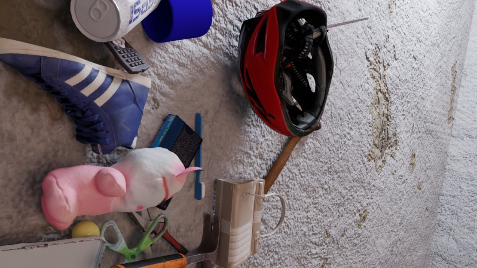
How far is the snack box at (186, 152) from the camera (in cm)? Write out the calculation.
Opposite edges: (196, 133), (156, 207)
True span ≈ 14.6 cm
Span in the image = √((196 − 156)² + (207 − 133)²) = 84 px
Focal length ≈ 390 px
Depth = focal length × true span ÷ span in the image = 390 × 14.6 ÷ 84 = 67.8 cm
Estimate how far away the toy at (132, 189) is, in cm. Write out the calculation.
Opposite edges: (41, 207), (202, 168)
True span ≈ 23.2 cm
Span in the image = √((202 − 41)² + (207 − 168)²) = 166 px
Depth = focal length × true span ÷ span in the image = 390 × 23.2 ÷ 166 = 54.5 cm
